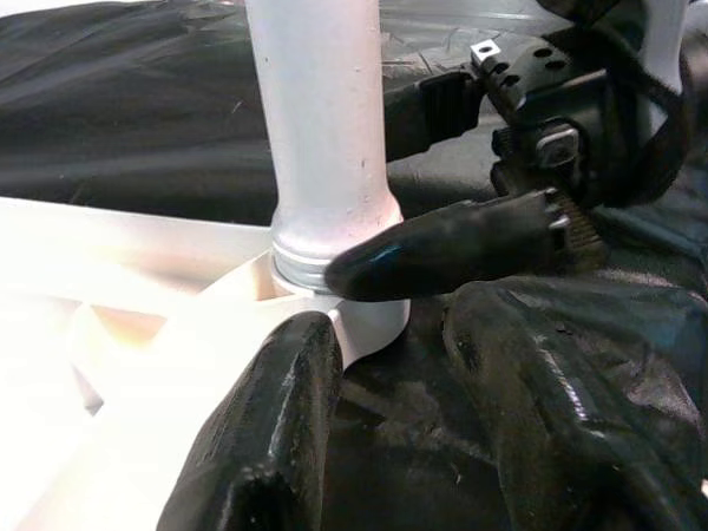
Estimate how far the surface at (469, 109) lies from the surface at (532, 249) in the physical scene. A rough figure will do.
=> roughly 8cm
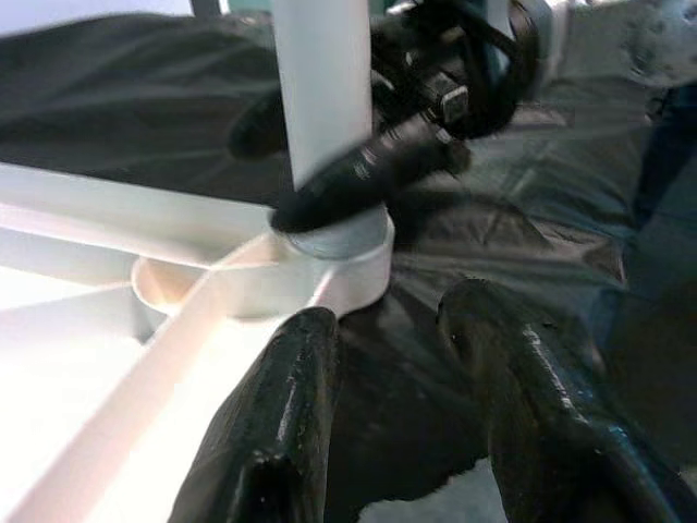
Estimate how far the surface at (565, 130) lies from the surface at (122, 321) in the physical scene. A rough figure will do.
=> roughly 30cm
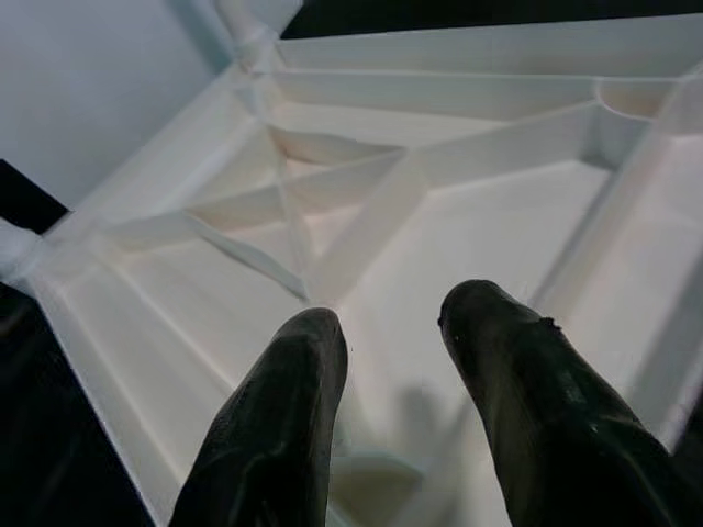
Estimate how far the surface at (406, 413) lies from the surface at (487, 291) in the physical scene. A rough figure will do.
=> roughly 9cm
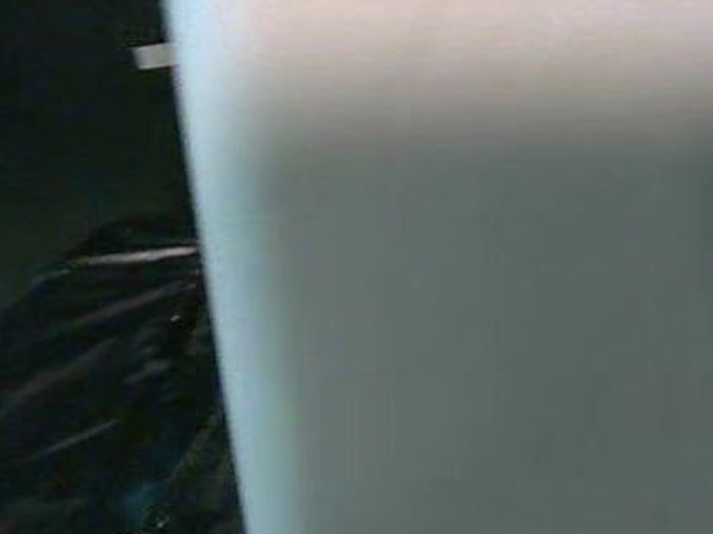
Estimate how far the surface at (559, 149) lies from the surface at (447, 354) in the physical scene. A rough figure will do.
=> roughly 2cm
